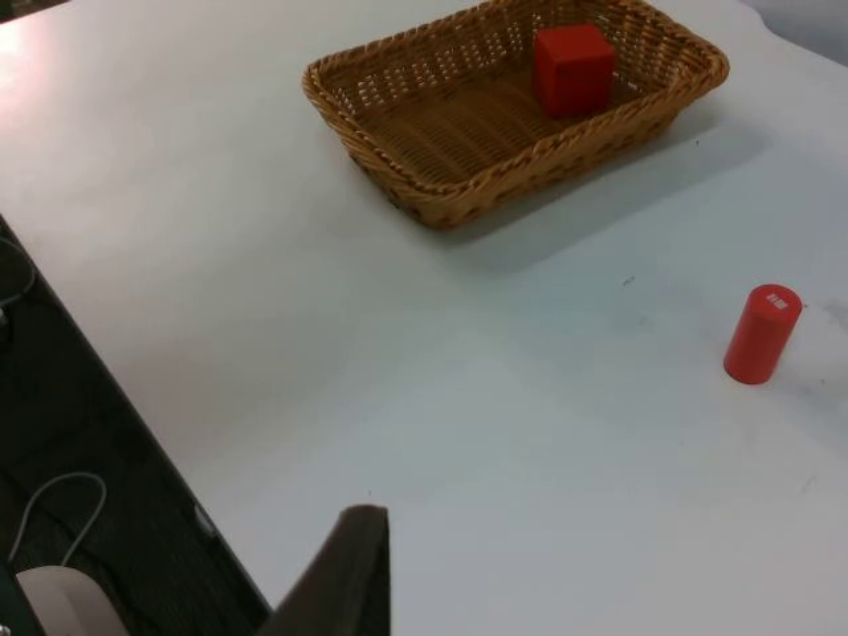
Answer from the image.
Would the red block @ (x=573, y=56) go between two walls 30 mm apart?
No
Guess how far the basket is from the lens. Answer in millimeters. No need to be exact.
673 mm
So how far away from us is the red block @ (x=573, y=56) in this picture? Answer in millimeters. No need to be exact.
617 mm
